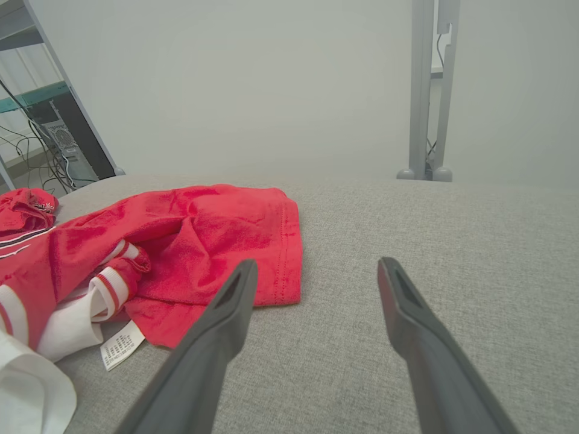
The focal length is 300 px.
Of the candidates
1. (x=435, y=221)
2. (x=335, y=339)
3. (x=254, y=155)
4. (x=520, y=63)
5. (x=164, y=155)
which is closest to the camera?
(x=335, y=339)

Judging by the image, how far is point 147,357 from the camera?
19.9 cm

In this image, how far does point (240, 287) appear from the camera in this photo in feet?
0.290

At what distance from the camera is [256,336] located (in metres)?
0.191

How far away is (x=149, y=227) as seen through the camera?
22.7cm

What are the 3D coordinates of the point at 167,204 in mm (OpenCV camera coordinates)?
(-105, -10, 268)

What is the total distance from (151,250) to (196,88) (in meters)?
0.643

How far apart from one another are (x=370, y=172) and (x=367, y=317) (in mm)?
546

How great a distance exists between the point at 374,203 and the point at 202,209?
0.570ft

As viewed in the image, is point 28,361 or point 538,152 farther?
point 538,152

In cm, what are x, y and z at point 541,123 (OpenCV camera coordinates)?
(44.9, -16.9, 50.1)

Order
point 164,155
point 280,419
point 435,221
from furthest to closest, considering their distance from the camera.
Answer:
point 164,155 > point 435,221 > point 280,419

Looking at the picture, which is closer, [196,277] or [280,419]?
[280,419]

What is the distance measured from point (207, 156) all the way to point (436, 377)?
882 mm

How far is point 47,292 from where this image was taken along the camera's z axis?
0.651 feet

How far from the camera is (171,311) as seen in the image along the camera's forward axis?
0.689 ft

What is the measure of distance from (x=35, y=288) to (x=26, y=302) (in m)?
0.011

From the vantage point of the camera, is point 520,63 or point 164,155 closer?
point 520,63

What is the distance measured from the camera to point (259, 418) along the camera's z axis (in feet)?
0.489

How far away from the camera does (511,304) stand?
173 mm

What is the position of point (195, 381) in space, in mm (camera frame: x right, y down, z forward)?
(-20, 35, 62)

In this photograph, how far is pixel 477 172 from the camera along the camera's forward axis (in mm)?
598
